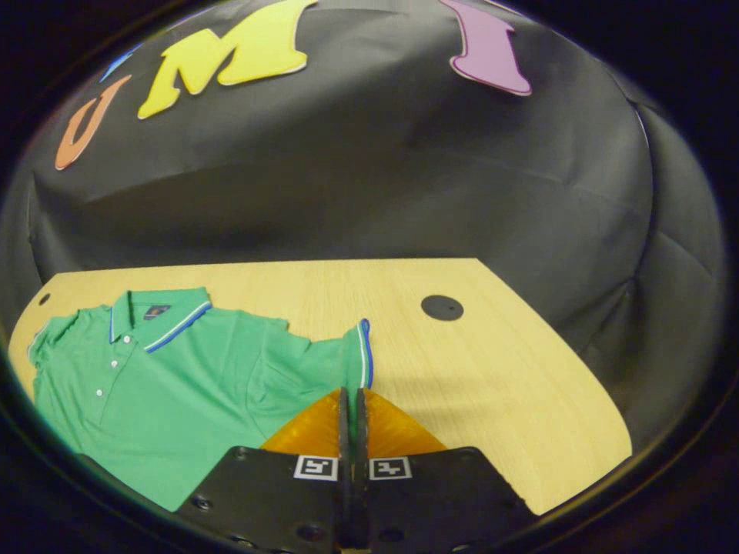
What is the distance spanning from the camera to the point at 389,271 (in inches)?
14.28

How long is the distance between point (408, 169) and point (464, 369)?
30.5 cm

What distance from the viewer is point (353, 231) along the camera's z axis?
384 mm

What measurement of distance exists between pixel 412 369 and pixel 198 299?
27.1cm

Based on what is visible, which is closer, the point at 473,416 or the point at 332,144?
the point at 473,416

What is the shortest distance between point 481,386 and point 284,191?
1.224 feet

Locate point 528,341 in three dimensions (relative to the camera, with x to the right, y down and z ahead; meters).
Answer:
(0.189, 0.083, 0.237)

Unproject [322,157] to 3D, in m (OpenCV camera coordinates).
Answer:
(-0.064, -0.194, 0.308)

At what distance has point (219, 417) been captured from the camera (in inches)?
5.17

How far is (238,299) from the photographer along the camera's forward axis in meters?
0.278

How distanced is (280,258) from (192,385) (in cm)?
28.6

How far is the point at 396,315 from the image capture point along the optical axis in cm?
27.3

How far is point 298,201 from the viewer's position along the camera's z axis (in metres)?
0.344

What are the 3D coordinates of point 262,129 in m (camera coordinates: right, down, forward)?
(-0.147, -0.241, 0.266)

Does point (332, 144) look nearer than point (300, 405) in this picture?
No

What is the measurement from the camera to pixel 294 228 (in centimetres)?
37.0

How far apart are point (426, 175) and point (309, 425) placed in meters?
0.367

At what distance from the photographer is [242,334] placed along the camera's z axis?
0.217 meters

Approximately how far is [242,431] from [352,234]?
336mm

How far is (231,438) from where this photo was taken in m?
0.118

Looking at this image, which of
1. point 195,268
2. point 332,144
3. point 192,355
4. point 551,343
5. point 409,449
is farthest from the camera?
point 195,268

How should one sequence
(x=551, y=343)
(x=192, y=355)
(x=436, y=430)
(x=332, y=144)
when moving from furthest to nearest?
1. (x=332, y=144)
2. (x=551, y=343)
3. (x=192, y=355)
4. (x=436, y=430)

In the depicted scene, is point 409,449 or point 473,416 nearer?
point 409,449
